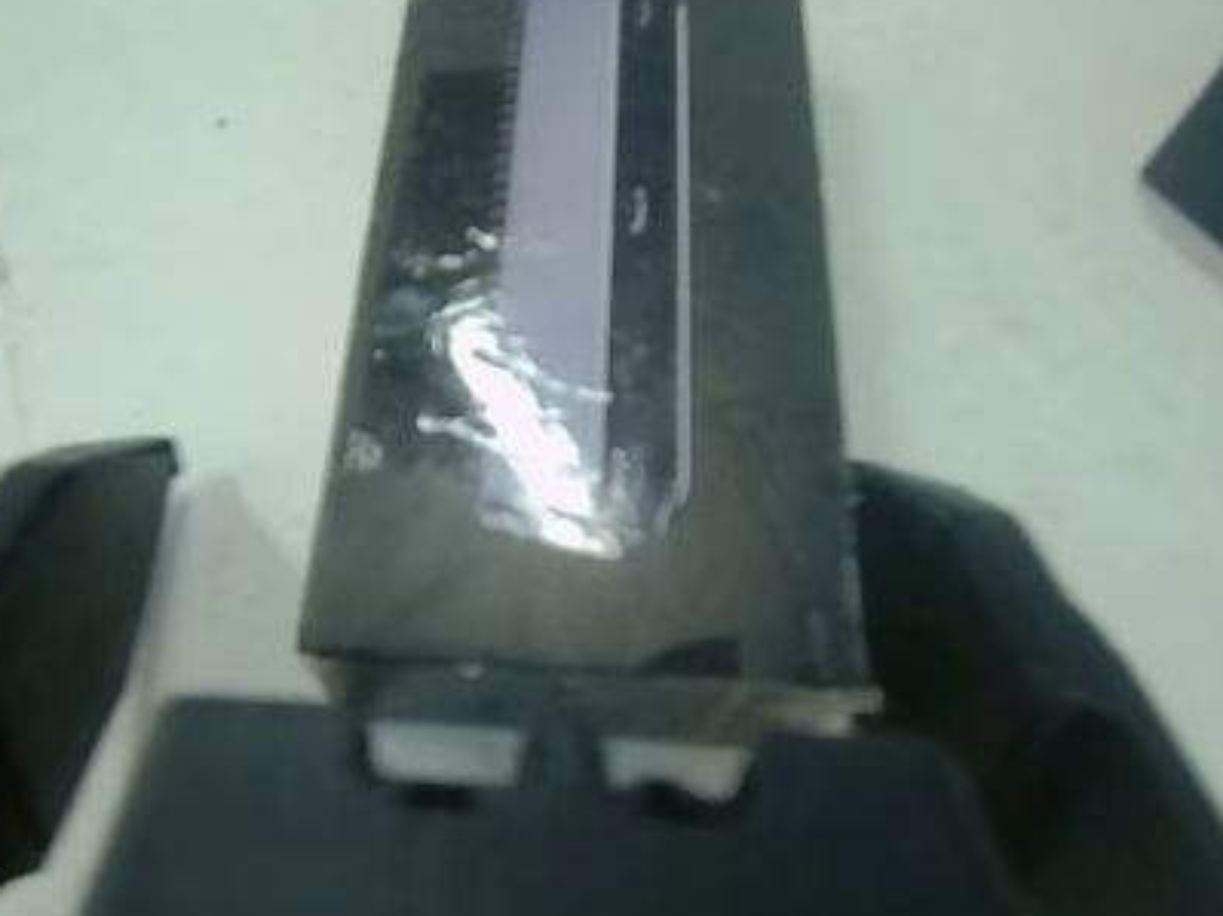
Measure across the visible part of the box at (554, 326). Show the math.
Actual size ≈ 5.2 cm
Endpoints: (354, 323), (832, 332)
Size in the image = √((832 - 354)² + (332 - 323)²) = 478 px
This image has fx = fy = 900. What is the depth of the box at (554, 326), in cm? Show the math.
Distance from the camera = focal length · actual size / size in the image = 900 · 5.2 / 478 = 9.8 cm
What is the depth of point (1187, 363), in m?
0.122
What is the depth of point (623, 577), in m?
0.085
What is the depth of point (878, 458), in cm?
11.8
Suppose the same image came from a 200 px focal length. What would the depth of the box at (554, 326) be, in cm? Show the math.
Distance from the camera = focal length · actual size / size in the image = 200 · 5.2 / 478 = 2.2 cm
